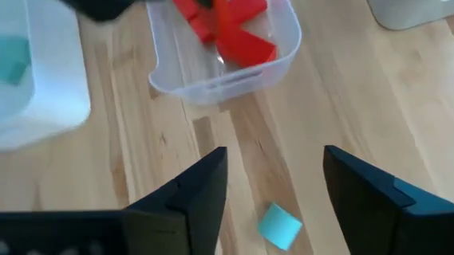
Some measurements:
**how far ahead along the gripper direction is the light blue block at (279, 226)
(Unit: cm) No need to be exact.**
10 cm forward.

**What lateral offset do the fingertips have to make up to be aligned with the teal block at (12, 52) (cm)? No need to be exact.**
My estimate is 31 cm left.

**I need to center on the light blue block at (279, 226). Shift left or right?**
I'm going with right.

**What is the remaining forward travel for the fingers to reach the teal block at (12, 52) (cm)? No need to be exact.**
Something like 23 cm.

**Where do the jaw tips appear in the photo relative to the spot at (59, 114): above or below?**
In the photo, the jaw tips are below the spot at (59, 114).

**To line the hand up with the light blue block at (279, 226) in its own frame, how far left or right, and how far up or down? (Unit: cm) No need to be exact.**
You'd move 1 cm right and 14 cm down.

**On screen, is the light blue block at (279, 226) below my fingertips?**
Yes.

